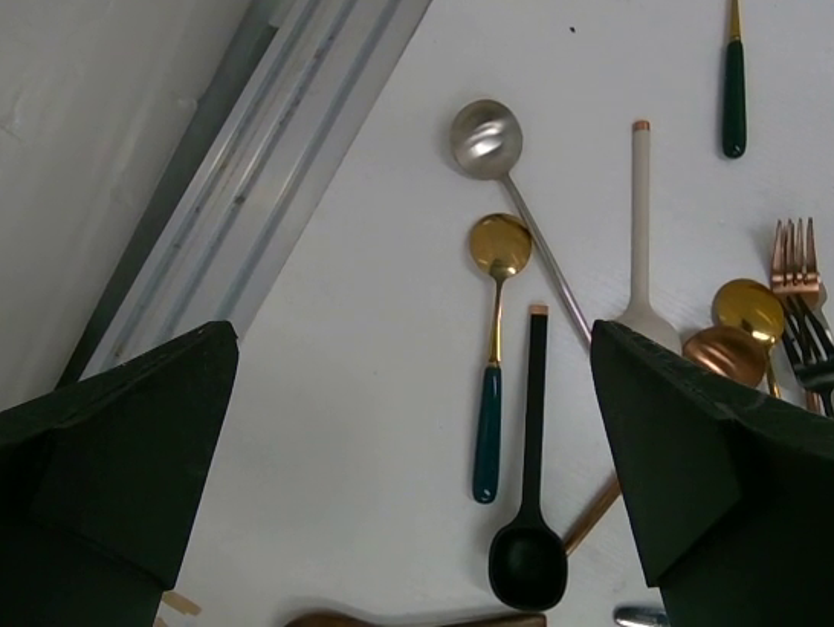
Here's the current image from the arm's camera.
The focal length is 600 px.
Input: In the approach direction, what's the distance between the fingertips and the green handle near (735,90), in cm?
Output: approx. 26.5 centimetres
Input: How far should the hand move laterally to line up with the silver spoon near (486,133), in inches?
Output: right: 1.6 inches
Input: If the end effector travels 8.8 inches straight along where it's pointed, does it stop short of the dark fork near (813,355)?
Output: no
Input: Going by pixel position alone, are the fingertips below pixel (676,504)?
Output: no
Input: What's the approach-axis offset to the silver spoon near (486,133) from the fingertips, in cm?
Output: approx. 22.9 centimetres
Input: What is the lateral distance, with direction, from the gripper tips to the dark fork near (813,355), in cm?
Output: right: 24.1 centimetres
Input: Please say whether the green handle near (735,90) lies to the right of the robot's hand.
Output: yes
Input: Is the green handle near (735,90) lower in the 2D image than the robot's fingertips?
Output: no
